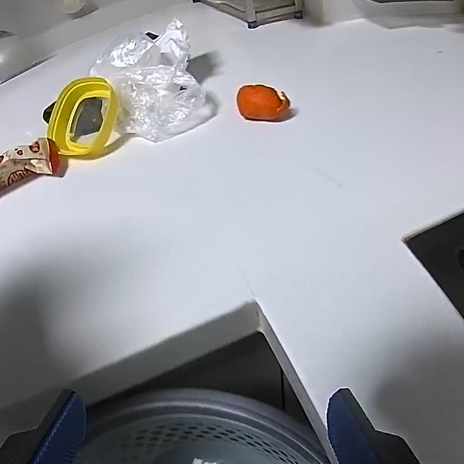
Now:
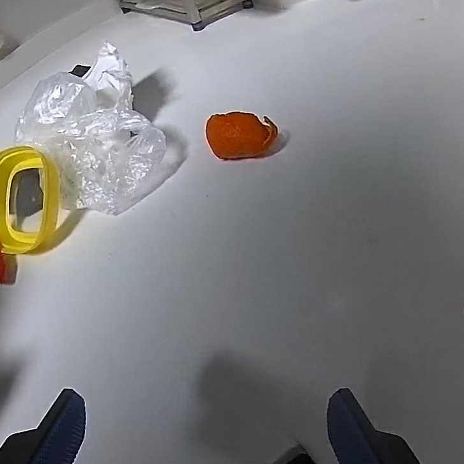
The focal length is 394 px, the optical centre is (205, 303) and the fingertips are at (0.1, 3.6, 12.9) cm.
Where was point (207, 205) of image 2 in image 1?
[225, 145]
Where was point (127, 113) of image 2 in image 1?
[181, 72]
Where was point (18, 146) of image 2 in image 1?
[92, 77]
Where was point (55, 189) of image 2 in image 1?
[113, 115]
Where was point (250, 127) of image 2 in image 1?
[270, 97]
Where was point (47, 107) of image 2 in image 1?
[122, 54]
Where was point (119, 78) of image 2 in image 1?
[180, 47]
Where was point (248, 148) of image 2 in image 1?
[265, 111]
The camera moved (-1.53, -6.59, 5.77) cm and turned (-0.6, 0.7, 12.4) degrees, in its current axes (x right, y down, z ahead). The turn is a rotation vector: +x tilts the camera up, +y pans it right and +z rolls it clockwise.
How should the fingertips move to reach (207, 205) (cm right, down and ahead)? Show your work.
Match in image 1: (225, 145)
Lens distortion: too large to triangulate
Estimated depth ≈ 22.1 cm
Right of the camera = (x - centre x) · depth / focal length = (207 - 205) · 22.1 / 394 = 0.1 cm
Down from the camera = (y - centre y) · depth / focal length = (205 - 303) · 22.1 / 394 = -5.5 cm
Offset = (right, down, depth) - fingertips = (0.1, -5.5, 22.1) - (0.1, 3.6, 12.9) = (0.0, -9.1, 9.2) cm
Between the fingers? no
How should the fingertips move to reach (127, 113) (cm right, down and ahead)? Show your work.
Match in image 1: (181, 72)
Lens distortion: too large to triangulate
Estimated depth ≈ 23.6 cm
Right of the camera ≈ -5.2 cm
Down from the camera ≈ -12.6 cm
Offset = (right, down, depth) - fingertips = (-5.2, -12.6, 23.6) - (0.1, 3.6, 12.9) = (-5.3, -16.2, 10.7) cm
Between the fingers? no
